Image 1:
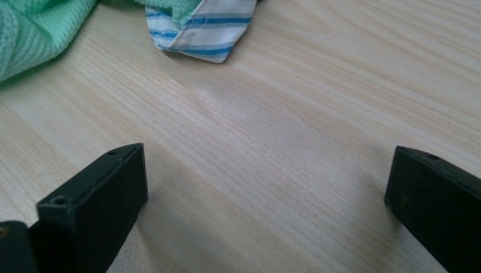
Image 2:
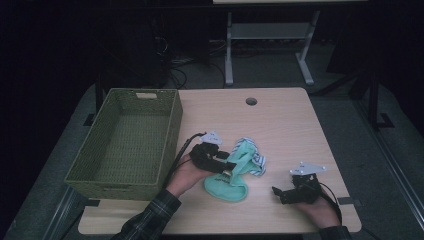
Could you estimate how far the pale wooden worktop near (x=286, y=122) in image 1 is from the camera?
4.5 inches
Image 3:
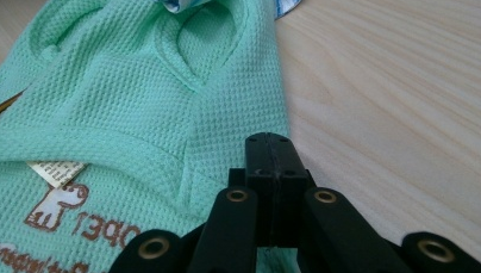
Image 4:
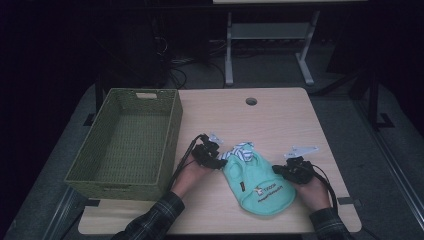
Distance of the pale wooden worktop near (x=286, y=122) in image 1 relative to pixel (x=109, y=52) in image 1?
3.9 inches
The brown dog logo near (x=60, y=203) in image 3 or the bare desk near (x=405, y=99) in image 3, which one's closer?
The brown dog logo
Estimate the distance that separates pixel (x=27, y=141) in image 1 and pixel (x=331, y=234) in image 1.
5.1 inches
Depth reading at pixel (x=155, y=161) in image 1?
4.2 inches
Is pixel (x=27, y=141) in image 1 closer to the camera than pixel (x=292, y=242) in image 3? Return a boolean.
False
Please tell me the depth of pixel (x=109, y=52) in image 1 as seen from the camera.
5.2 inches
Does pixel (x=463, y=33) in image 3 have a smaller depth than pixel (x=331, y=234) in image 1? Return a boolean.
False
